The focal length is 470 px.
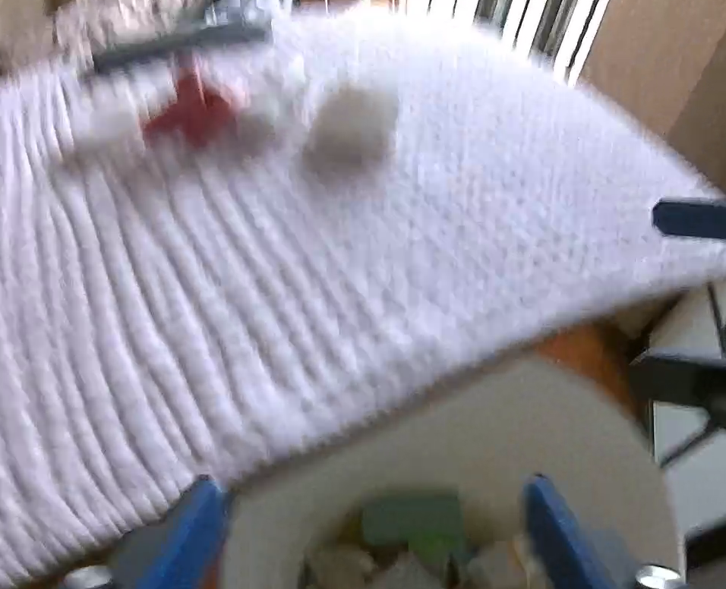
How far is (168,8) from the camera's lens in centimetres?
149.3

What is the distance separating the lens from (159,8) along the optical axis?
4.841ft

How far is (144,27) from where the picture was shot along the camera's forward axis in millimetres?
1389

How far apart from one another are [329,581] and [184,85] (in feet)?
1.055

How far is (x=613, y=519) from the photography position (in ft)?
0.810

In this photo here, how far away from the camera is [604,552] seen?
75mm

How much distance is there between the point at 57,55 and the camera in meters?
1.175

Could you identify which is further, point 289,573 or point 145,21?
point 145,21

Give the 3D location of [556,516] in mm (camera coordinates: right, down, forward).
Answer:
(43, 47, 87)

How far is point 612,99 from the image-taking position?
41.26 inches

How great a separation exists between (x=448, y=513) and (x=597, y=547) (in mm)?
289

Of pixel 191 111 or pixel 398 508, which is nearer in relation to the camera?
pixel 191 111

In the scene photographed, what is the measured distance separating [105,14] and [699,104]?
192.7cm

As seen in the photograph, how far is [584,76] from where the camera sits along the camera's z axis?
44.47 inches

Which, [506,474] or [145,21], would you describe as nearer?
[506,474]

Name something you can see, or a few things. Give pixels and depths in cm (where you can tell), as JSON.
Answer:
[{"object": "crumpled white wad", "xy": [346, 126], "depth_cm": 19.9}, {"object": "white bin", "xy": [624, 503], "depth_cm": 24.4}, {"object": "brown cardboard panel", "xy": [724, 1]}, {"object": "red scrap", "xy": [186, 117], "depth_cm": 20.0}, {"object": "white quilt", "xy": [71, 344]}]

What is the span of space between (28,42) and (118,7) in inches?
14.81

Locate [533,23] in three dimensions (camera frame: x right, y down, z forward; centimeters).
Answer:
(64.7, -109.4, 152.9)
